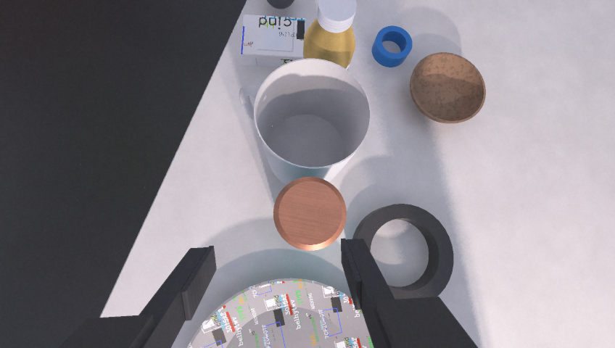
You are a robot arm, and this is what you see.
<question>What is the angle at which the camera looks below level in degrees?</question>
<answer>78</answer>
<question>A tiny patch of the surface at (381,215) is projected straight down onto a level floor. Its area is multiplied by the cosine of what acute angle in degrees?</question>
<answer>0</answer>
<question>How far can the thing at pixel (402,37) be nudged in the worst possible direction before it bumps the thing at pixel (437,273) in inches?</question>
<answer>7</answer>
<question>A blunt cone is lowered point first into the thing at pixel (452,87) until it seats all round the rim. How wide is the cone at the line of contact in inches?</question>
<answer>3</answer>
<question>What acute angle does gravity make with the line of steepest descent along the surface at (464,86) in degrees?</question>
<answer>42</answer>
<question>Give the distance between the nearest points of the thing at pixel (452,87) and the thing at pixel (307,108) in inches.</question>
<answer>4</answer>
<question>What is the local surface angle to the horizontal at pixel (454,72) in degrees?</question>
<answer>50</answer>
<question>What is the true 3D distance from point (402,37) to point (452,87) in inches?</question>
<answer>4</answer>
